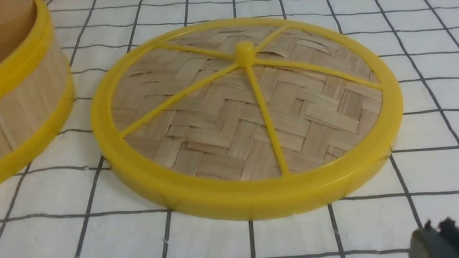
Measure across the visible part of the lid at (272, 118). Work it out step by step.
Physical size ≈ 21.1 cm
Edges: (92, 123), (403, 115)
Size in the image = √((403 − 92)² + (123 − 115)²) = 311 px
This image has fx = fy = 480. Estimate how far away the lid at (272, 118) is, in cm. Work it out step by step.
Depth = focal length × physical size ÷ size in the image = 480 × 21.1 ÷ 311 = 32.6 cm
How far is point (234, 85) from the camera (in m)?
0.32
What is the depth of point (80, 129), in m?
0.35
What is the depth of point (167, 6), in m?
0.50
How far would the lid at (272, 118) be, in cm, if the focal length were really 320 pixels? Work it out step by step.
Depth = focal length × physical size ÷ size in the image = 320 × 21.1 ÷ 311 = 21.7 cm
